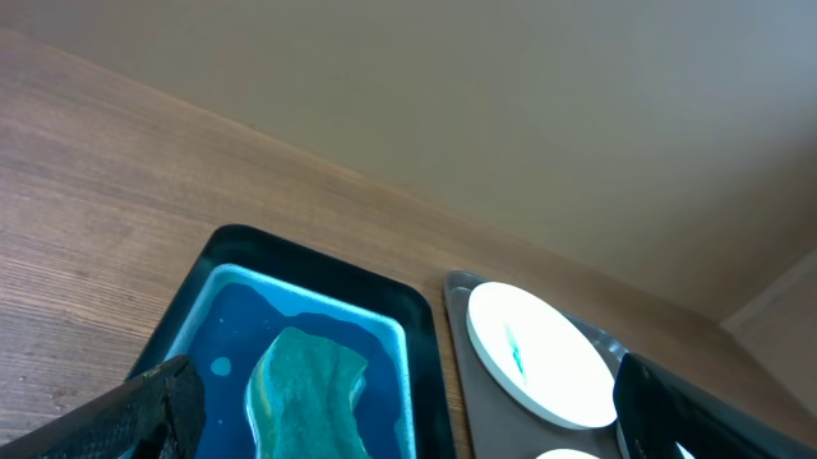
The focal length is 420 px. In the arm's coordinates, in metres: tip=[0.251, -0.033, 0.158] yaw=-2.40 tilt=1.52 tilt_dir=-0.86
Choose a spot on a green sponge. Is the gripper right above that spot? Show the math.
Green sponge: pixel (304, 378)
Where the gripper would land: below the image
Offset right in the image ≈ 0.004 m
Offset up in the image ≈ 0.108 m
Image right, in the arm's axes = (cos(yaw), sin(yaw)) = (cos(-2.40), sin(-2.40)) = (-0.737, -0.675)
Image up, in the arm's axes = (-sin(yaw), cos(yaw)) = (0.675, -0.737)
Move = offset right × image right + offset up × image up = 0.004 × (-0.737, -0.675) + 0.108 × (0.675, -0.737) = (0.070, -0.082) m
Goal = tip + move = (0.251, -0.033) + (0.070, -0.082) = (0.321, -0.115) m
Distance to move = √(0.070² + (-0.082)²) = 0.108 m
Lined up (within 0.02 m)? 0.108 ≥ 0.02, so no
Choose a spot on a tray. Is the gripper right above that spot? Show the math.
Tray: pixel (512, 435)
Where the gripper would land: below the image
Offset right in the image ≈ 0.190 m
Offset up in the image ≈ 0.148 m
Image right, in the arm's axes = (cos(yaw), sin(yaw)) = (cos(-2.40), sin(-2.40)) = (-0.737, -0.675)
Image up, in the arm's axes = (-sin(yaw), cos(yaw)) = (0.675, -0.737)
Move = offset right × image right + offset up × image up = 0.190 × (-0.737, -0.675) + 0.148 × (0.675, -0.737) = (-0.040, -0.237) m
Goal = tip + move = (0.251, -0.033) + (-0.040, -0.237) = (0.211, -0.270) m
Distance to move = √((-0.040)² + (-0.237)²) = 0.240 m
Lined up (within 0.02 m)? 0.240 ≥ 0.02, so no
